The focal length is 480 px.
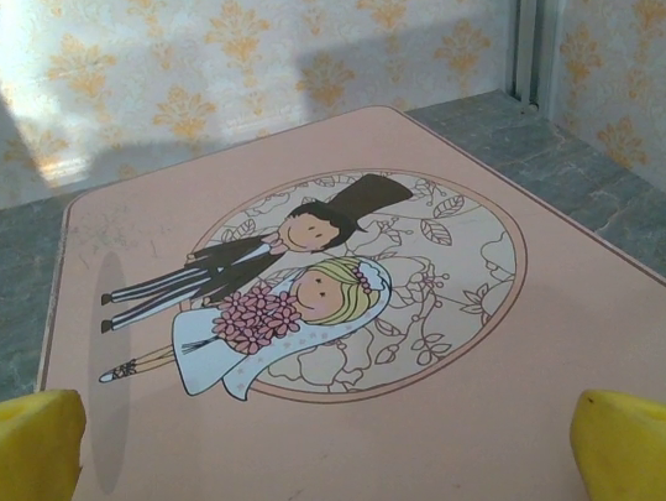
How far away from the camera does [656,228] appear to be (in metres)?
0.281

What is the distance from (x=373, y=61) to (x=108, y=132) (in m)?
0.268

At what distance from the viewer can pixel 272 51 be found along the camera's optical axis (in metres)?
0.447

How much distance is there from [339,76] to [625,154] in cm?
26.9

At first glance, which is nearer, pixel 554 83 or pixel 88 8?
pixel 88 8

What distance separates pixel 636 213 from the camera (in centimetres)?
29.5

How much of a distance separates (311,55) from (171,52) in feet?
0.427

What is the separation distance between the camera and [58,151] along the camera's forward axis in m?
0.454

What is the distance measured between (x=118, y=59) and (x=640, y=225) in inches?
16.86

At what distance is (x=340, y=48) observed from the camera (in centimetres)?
45.8

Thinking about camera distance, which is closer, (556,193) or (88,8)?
(556,193)

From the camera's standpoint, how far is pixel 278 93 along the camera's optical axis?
47.0 centimetres

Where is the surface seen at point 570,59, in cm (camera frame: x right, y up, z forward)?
(22.4, 18.0, 44.8)

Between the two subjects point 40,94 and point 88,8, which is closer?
point 88,8

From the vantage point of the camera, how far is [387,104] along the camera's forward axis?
0.498 m

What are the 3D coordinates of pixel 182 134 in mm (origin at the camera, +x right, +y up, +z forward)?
(-149, 115, 471)

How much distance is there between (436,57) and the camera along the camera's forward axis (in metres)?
0.482
